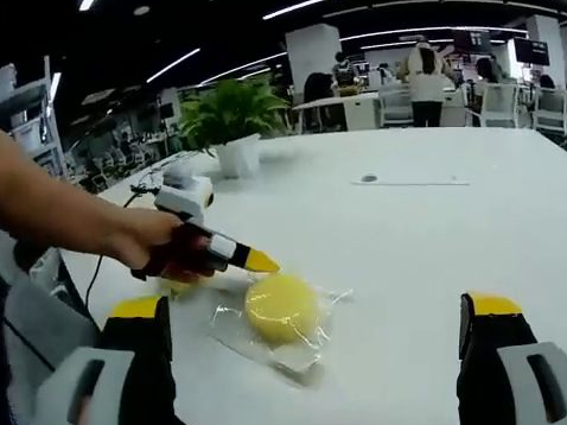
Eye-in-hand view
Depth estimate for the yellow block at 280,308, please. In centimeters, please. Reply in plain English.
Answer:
The estimated depth of the yellow block at 280,308 from the camera is 26.1 cm.
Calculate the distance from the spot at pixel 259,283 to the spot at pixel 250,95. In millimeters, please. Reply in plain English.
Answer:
The Euclidean distance from the spot at pixel 259,283 to the spot at pixel 250,95 measures 624 mm.
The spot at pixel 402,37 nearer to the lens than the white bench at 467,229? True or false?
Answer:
False
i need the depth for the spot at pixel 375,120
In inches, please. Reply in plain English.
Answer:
The range from the camera to the spot at pixel 375,120 is 111.4 in.
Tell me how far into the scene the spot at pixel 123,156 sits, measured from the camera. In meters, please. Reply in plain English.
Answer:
Seen from the camera, the spot at pixel 123,156 lies at a depth of 4.895 m.
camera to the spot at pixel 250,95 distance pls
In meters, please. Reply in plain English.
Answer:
Looking through the camera, the spot at pixel 250,95 is about 0.726 m away.
